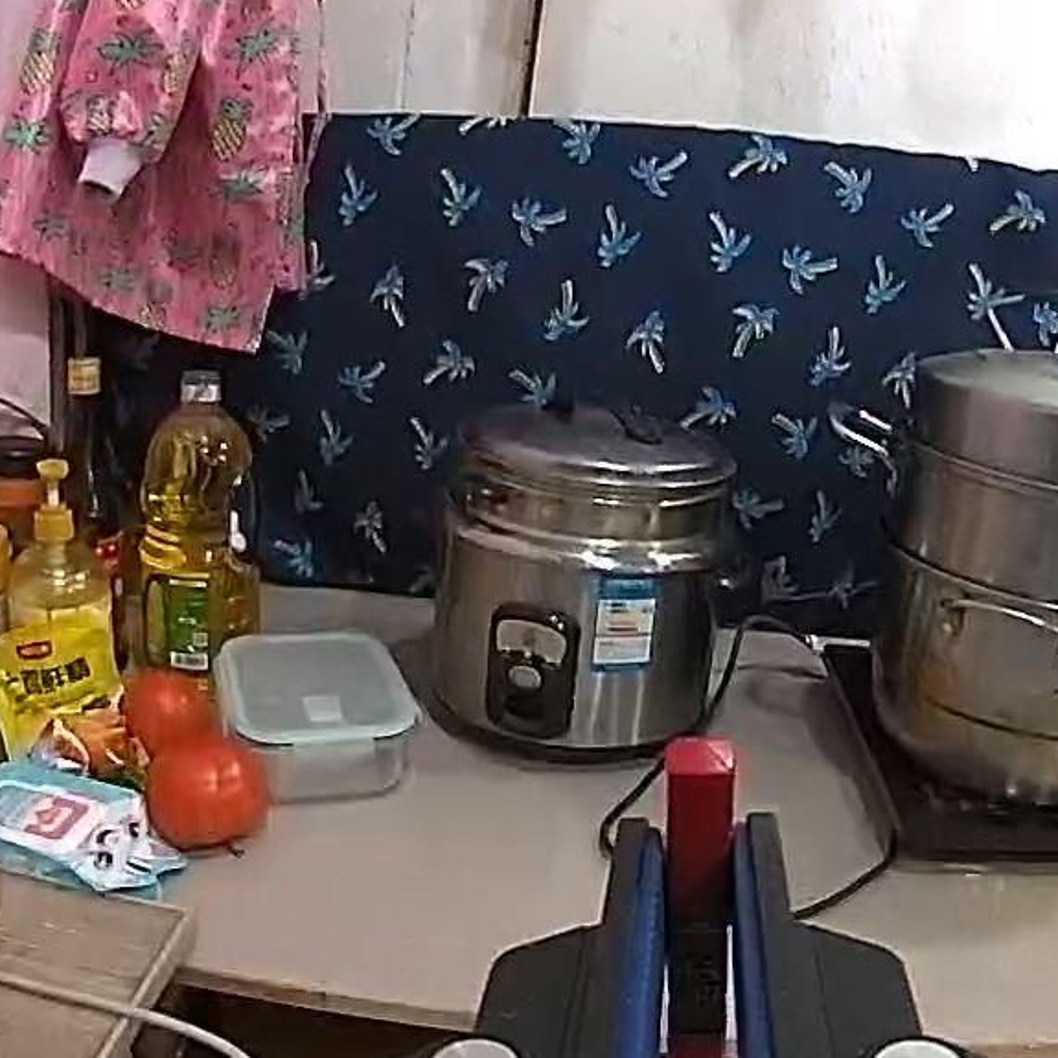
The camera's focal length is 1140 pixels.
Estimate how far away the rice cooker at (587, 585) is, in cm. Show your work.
Real size ≈ 22.7 cm
Opposite edges: (439, 570), (715, 599)
Size in the image = √((715 - 439)² + (599 - 570)²) = 278 px
Depth = focal length × real size / size in the image = 1140 × 22.7 / 278 = 93.1 cm
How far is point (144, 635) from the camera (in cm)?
91.3
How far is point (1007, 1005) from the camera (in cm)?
68.2
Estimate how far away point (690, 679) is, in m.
0.967
